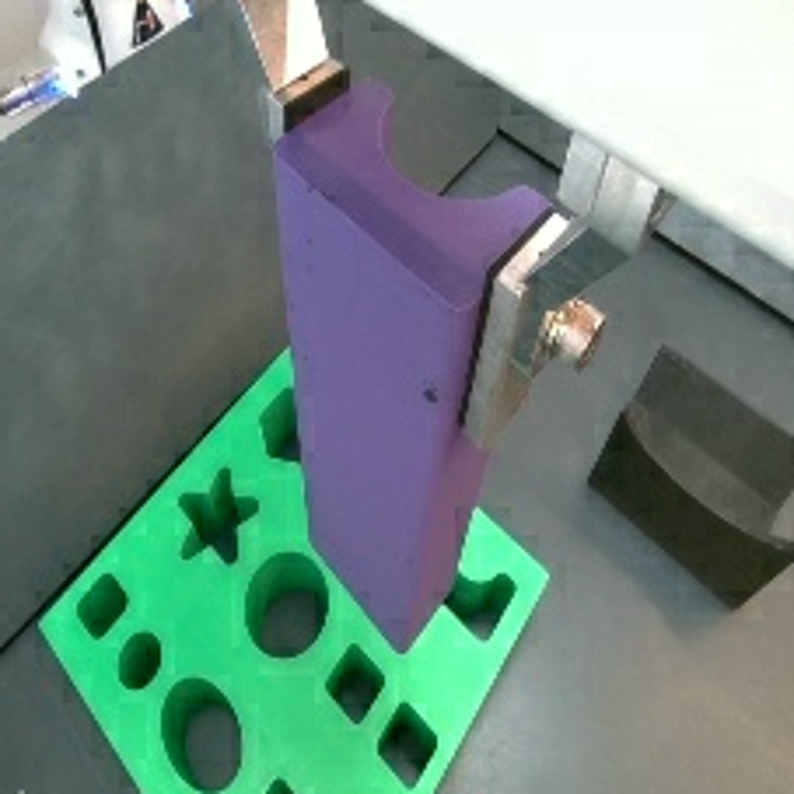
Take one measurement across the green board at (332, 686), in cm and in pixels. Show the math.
Real span: about 22.7 cm
Edges: (134, 517), (440, 778)
Span in pixels = sqrt((440 - 134)^2 + (778 - 517)^2) = 402 px
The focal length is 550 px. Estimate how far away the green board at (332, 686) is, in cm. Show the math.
Depth = focal length * real span / span in pixels = 550 * 22.7 / 402 = 31.1 cm
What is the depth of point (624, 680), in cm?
36.2
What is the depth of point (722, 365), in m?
0.474
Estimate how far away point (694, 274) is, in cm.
52.1
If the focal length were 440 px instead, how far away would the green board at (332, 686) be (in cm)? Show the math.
Depth = focal length * real span / span in pixels = 440 * 22.7 / 402 = 24.8 cm
